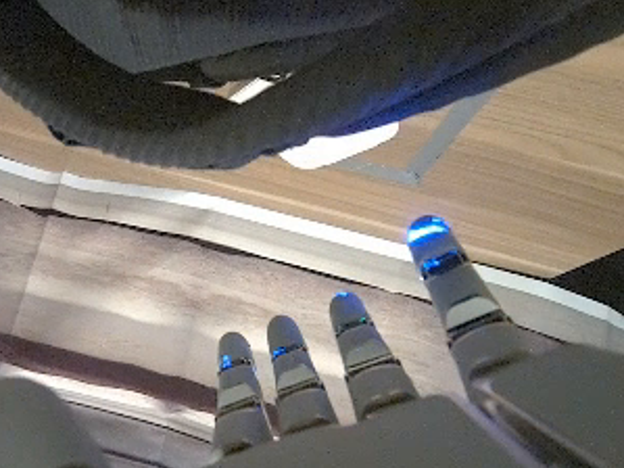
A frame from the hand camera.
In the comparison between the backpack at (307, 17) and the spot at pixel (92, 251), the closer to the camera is the backpack at (307, 17).
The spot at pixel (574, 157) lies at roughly 17 inches from the camera.
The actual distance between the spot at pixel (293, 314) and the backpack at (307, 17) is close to 16 inches.
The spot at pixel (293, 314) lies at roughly 24 inches from the camera.
